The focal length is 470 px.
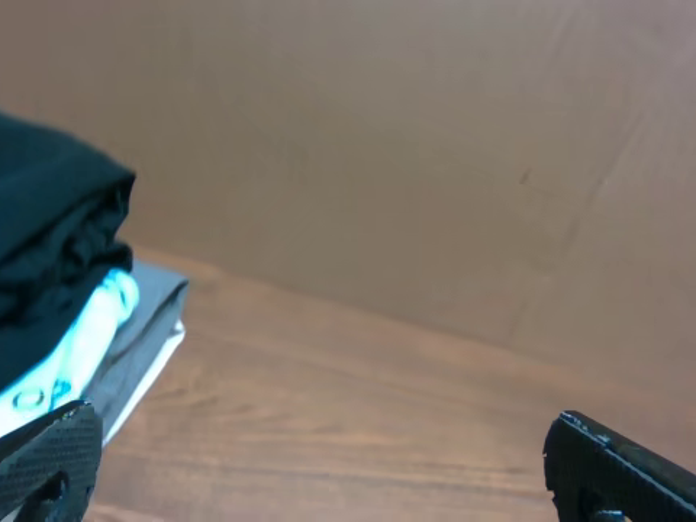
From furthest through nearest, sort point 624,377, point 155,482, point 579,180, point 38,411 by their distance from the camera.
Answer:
point 624,377 > point 579,180 > point 155,482 > point 38,411

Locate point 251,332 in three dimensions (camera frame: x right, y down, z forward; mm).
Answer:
(-107, 79, 517)

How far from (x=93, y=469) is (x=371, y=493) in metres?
0.320

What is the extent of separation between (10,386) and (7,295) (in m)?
0.049

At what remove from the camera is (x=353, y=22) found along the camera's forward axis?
0.510m

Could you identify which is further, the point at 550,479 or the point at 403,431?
the point at 403,431

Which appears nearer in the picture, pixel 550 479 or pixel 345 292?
pixel 550 479

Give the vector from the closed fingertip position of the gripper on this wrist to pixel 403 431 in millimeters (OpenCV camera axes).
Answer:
(58, 130, 359)

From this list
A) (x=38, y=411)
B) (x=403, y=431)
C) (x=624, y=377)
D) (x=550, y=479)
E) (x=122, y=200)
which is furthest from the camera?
(x=624, y=377)

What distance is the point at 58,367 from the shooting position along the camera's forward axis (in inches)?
10.38

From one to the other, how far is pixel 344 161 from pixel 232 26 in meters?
0.193

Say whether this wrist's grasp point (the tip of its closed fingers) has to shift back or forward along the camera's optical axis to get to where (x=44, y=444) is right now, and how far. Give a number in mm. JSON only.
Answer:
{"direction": "back", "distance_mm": 21}

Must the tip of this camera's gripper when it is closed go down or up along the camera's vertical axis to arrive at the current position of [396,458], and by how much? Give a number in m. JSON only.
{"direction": "down", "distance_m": 0.140}

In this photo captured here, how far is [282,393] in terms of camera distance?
17.41 inches

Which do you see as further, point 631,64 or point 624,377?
point 624,377

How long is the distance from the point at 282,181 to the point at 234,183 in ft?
0.194

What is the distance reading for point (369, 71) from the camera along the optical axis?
0.534 meters

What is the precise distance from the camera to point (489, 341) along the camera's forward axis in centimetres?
70.8

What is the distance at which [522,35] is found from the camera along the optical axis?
52.7 centimetres

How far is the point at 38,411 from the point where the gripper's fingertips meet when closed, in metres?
0.206

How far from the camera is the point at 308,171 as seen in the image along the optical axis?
57.9 cm

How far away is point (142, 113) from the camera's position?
1.762 feet

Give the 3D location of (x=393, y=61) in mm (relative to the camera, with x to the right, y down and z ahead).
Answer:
(51, -224, 531)

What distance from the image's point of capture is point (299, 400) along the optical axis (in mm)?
440

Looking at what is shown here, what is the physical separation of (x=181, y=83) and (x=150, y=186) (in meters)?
0.132

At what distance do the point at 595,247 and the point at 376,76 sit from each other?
37.6cm

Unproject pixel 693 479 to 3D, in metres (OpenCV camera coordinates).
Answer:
(0.048, 0.031, 0.067)
